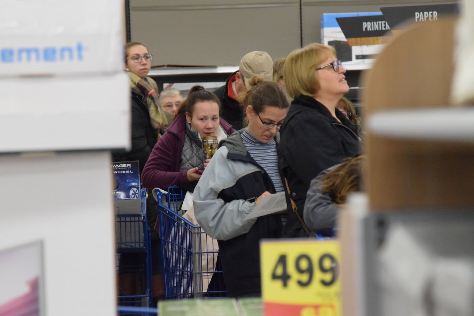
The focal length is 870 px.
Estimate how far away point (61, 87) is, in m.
2.326
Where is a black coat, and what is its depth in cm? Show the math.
Location: (311, 150)
Opposite edges: (285, 236), (325, 106)
Span in the image = √((325 - 285)² + (236 - 106)²) = 136 px
Physical span ≈ 56.3 cm
Distance from the camera = focal length · physical span / span in the image = 870 · 56.3 / 136 = 360.2 cm
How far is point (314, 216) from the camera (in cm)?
331.0
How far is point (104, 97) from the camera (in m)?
2.335
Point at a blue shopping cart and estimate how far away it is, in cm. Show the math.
Location: (134, 256)
Opposite edges: (131, 313), (143, 188)
Span in the image = √((143 - 131)² + (313 - 188)²) = 126 px
Physical span ≈ 70.8 cm
Distance from the camera = focal length · physical span / span in the image = 870 · 70.8 / 126 = 488.9 cm
